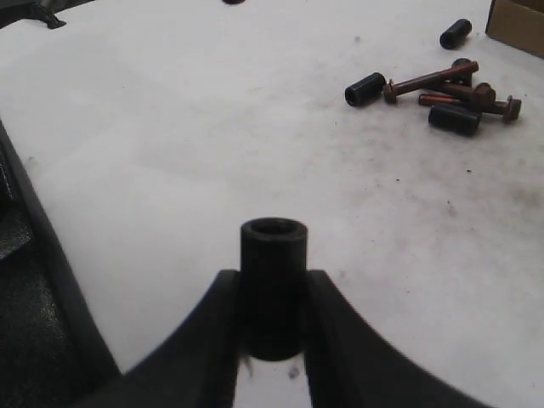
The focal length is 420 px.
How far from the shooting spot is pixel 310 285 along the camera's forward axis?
4.12 inches

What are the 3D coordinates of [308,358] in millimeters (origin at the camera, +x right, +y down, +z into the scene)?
(9, 44, 106)

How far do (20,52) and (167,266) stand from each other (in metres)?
0.434

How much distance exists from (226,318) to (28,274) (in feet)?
0.757

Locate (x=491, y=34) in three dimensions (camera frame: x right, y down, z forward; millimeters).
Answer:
(217, -149, 413)

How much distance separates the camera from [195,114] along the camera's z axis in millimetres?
384

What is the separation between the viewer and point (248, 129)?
35.7cm

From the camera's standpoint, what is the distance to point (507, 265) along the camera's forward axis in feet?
0.770

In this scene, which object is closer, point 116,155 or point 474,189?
point 474,189

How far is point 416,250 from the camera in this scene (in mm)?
249

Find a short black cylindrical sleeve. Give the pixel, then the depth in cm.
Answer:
[274,246], 10.7 cm

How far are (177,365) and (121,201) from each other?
0.259m

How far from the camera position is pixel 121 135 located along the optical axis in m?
0.373

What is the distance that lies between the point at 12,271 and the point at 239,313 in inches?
9.00

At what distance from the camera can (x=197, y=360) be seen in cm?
7.3

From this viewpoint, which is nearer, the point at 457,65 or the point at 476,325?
the point at 476,325

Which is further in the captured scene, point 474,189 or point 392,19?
point 392,19

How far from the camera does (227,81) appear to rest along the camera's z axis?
16.60 inches
